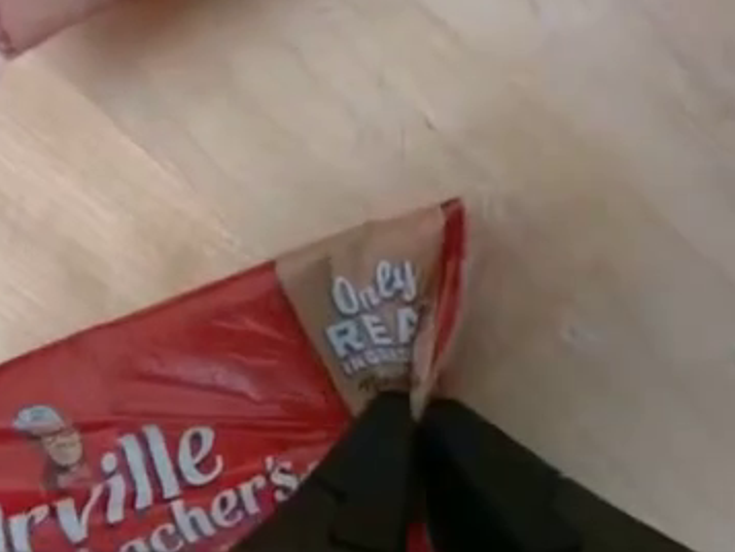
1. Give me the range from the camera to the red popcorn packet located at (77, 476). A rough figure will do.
0.11m or so.
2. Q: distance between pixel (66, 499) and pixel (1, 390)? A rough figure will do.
The distance is about 0.02m.
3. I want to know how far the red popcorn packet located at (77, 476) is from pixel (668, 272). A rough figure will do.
Roughly 0.11m in a straight line.
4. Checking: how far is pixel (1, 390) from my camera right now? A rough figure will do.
Roughly 0.12m.
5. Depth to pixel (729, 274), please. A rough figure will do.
Somewhere near 0.10m.
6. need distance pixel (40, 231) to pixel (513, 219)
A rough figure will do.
0.09m
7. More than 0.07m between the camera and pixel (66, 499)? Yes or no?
Yes.
